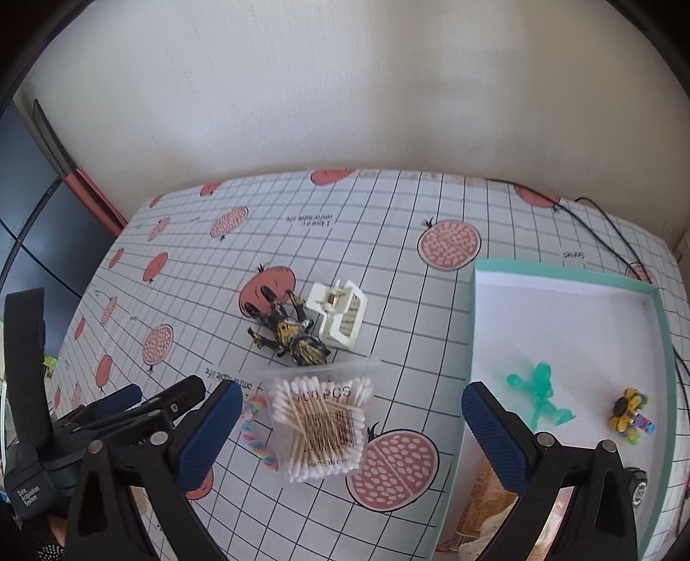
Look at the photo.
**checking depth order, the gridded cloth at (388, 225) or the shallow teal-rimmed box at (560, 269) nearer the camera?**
the shallow teal-rimmed box

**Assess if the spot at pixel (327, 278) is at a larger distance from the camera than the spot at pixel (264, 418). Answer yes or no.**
yes

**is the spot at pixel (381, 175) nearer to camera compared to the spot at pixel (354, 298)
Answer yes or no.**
no

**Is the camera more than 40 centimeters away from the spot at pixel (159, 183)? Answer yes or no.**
yes

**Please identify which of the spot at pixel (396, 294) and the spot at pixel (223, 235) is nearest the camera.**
the spot at pixel (396, 294)

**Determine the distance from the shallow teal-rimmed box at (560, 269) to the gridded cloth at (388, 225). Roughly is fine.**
roughly 18 centimeters

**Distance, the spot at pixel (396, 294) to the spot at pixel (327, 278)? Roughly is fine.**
roughly 7 centimeters

